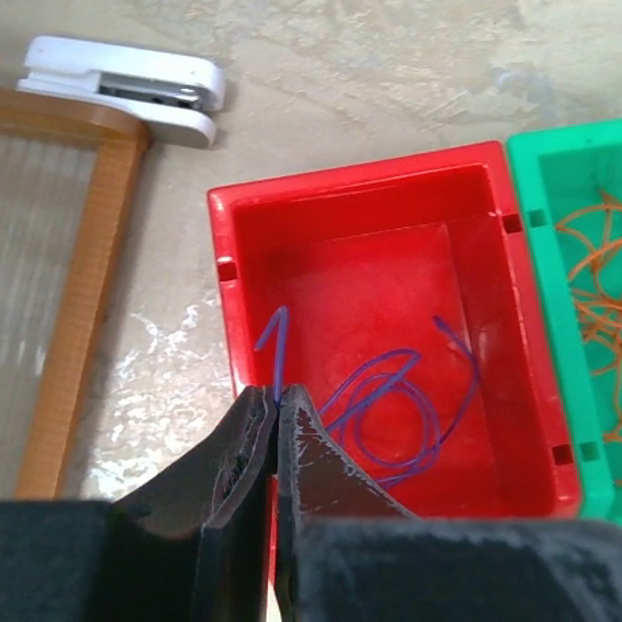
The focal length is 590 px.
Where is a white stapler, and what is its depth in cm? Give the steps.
Pixel: (161, 85)
Opposite edges: (29, 71), (221, 107)
Apparent size = √((221 − 29)² + (107 − 71)²) = 195 px
True size ≈ 10.0 cm
Distance = focal length × true size / apparent size = 590 × 10.0 / 195 = 30.3 cm
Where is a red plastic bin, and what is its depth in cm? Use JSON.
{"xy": [379, 245], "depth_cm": 30.4}
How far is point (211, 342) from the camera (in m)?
0.30
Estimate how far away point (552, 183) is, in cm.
26.0
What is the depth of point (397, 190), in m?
0.24
